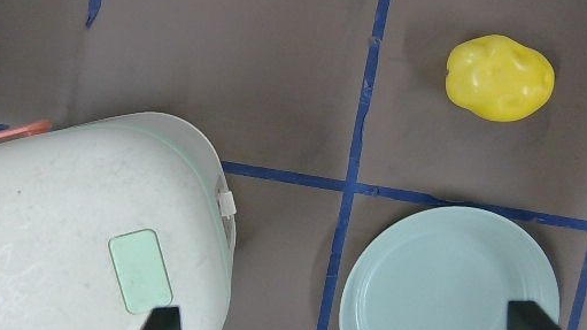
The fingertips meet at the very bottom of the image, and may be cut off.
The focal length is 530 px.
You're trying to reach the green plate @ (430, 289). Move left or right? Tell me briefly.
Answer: Looks like right.
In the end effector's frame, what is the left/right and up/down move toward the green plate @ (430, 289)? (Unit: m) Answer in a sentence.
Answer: The gripper should go 0.105 m to the right and 0.126 m down.
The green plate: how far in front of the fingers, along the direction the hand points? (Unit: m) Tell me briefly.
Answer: About 0.319 m, forward only.
